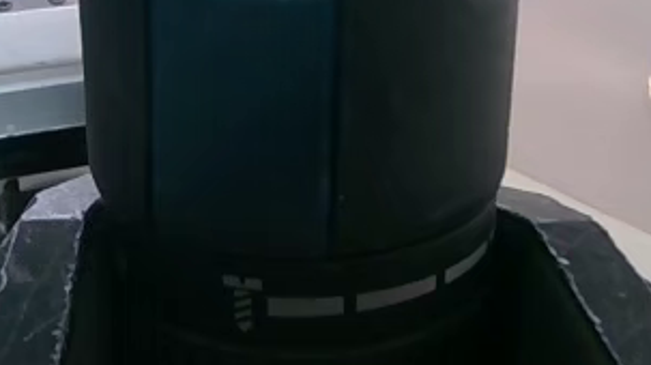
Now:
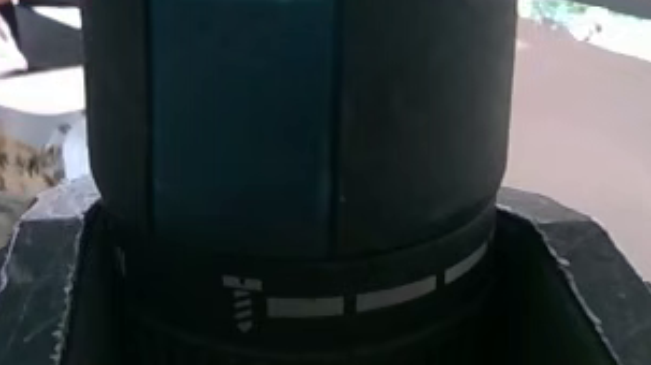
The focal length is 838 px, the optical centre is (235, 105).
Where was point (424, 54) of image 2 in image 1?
on the gripper
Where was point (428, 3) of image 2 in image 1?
on the gripper
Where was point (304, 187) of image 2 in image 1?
on the gripper
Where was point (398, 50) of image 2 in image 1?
on the gripper
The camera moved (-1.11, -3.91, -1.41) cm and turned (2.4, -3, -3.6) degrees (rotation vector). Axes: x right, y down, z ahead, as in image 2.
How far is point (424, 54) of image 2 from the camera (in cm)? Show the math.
Match in image 1: it moves with the camera, so can't triangulate
Estimated depth ~ 6.5 cm
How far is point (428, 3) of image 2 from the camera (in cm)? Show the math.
Match in image 1: it moves with the camera, so can't triangulate
Estimated depth ~ 6.4 cm
